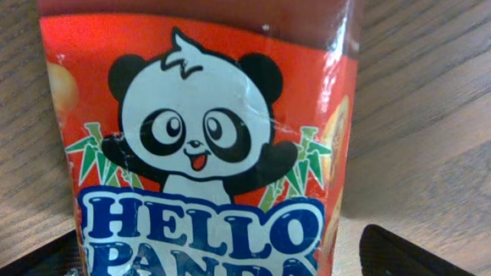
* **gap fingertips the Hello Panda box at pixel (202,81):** 65 millimetres
